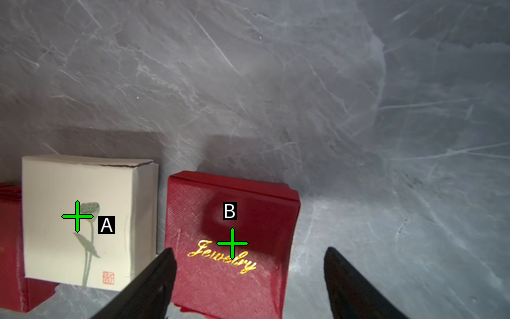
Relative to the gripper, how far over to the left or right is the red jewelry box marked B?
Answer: 0.012 m to the left
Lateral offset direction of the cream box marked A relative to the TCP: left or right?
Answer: left
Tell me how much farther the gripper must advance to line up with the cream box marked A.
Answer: approximately 0.033 m
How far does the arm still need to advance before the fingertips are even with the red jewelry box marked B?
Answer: approximately 0.015 m
